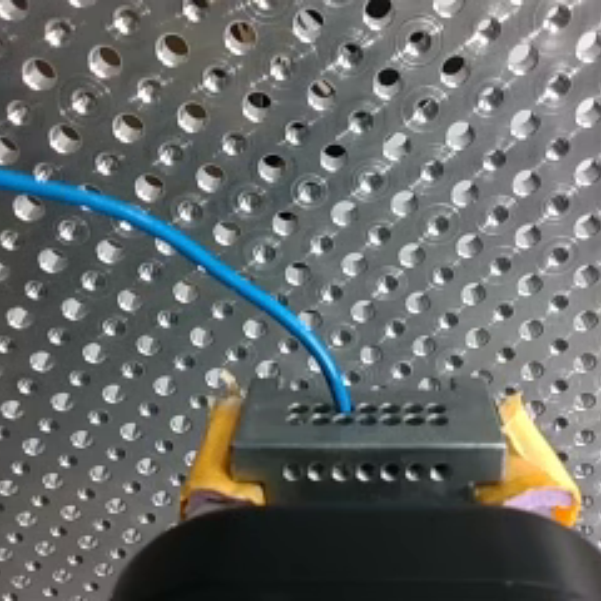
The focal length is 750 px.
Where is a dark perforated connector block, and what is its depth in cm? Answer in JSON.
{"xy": [404, 452], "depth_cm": 11.0}
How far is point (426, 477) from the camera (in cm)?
11.1
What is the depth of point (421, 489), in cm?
11.2
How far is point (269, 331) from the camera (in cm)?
27.7
